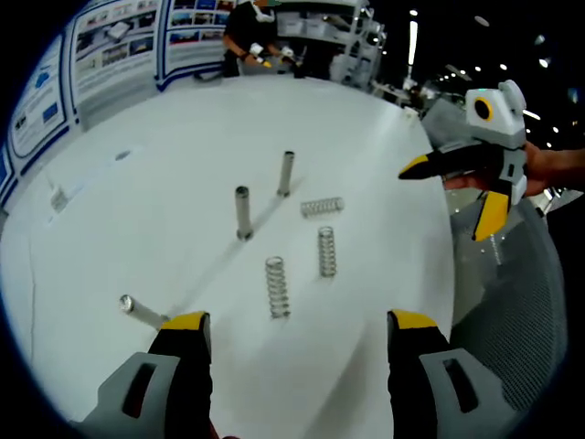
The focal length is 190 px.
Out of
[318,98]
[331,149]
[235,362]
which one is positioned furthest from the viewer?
[318,98]

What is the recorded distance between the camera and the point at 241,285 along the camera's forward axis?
0.156 meters

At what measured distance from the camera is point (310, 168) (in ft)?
0.941

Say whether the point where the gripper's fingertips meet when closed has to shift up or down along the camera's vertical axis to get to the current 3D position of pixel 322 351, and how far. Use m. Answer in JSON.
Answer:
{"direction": "down", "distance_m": 0.042}

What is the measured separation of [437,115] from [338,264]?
1.358 metres

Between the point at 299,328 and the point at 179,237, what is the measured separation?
0.477ft

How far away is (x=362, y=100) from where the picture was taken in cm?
87.6

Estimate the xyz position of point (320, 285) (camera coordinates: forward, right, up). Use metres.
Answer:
(0.168, 0.022, -0.055)

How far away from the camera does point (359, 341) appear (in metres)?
0.137

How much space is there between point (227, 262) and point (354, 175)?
23.4 centimetres

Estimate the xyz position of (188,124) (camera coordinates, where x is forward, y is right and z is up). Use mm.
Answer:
(354, -245, 227)

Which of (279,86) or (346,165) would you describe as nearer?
(346,165)

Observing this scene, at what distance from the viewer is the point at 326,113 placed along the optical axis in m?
0.514

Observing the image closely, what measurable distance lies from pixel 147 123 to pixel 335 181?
52.5cm

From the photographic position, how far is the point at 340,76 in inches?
70.13

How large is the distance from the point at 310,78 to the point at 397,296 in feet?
5.383

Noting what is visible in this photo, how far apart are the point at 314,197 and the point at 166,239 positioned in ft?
0.600

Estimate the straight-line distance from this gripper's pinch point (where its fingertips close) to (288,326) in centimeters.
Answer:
3.5

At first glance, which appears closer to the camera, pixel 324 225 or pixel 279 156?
pixel 324 225

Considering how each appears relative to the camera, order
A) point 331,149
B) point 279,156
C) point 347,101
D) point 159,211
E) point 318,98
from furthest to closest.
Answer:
point 347,101, point 318,98, point 331,149, point 279,156, point 159,211

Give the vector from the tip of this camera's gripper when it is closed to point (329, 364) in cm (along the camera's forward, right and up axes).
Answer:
(0.7, 2.3, -5.2)

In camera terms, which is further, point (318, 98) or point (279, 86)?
point (279, 86)

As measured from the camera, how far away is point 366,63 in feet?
7.070

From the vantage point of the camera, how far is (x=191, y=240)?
175mm

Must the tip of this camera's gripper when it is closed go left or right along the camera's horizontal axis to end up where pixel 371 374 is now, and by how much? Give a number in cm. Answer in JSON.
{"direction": "right", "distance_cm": 5.9}

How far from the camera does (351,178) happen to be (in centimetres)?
28.9

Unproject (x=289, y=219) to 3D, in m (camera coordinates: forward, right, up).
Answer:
(0.214, -0.007, 0.005)
